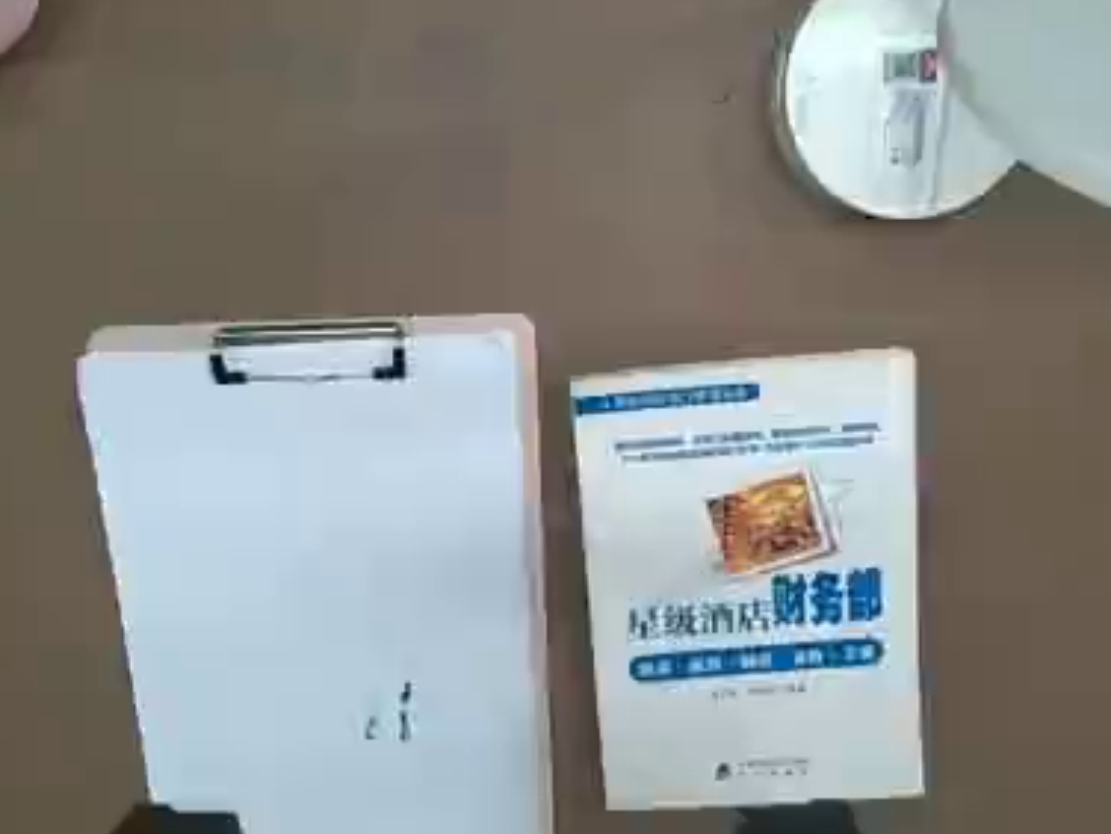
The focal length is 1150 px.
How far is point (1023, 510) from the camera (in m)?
0.595
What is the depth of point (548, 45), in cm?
53.4
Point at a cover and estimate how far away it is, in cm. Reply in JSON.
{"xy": [751, 578], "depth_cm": 58.9}
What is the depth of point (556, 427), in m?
0.578
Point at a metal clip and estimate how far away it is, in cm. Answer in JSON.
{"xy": [311, 335], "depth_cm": 56.4}
